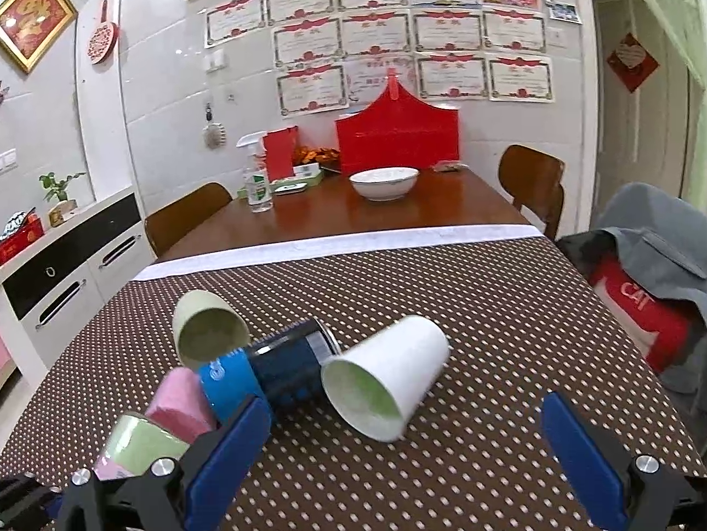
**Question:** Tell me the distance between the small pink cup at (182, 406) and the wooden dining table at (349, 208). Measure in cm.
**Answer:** 61.2 centimetres

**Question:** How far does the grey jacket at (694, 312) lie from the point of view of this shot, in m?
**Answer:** 0.382 metres

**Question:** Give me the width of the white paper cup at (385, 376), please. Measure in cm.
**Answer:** 6.4 centimetres

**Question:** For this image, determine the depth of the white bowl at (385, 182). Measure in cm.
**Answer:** 73.4 centimetres

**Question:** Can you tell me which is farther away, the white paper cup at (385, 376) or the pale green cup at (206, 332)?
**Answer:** the pale green cup

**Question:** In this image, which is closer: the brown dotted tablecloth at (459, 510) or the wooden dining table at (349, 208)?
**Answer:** the brown dotted tablecloth

